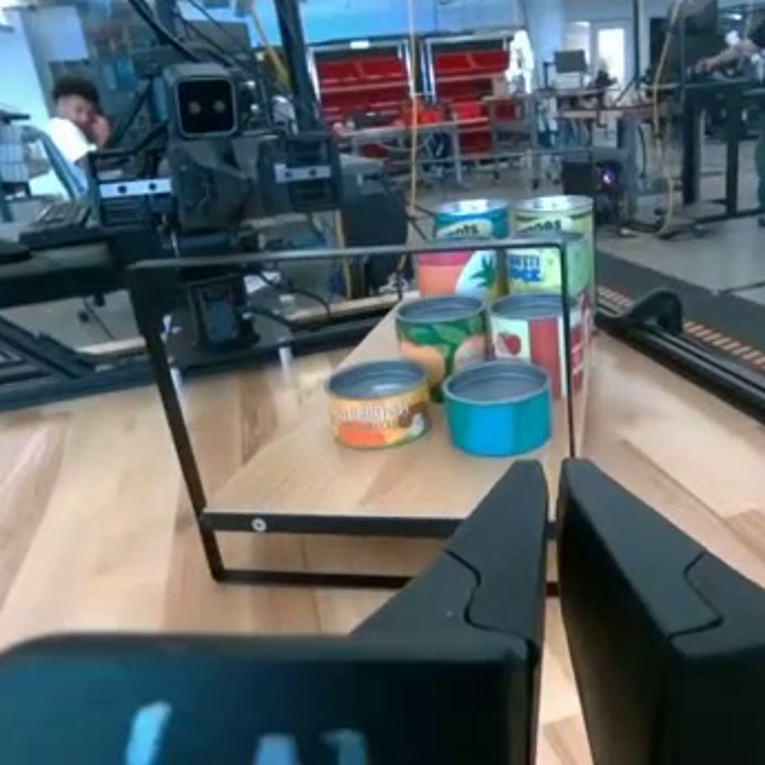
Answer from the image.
The blue fish can located at 495,391 width?
[1] 6.1 centimetres [2] 4.0 centimetres
=> 1
From the camera, how far is the blue fish can located at 495,391?
[1] 24.3 centimetres [2] 13.8 centimetres [3] 43.0 centimetres [4] 7.8 centimetres
=> 3
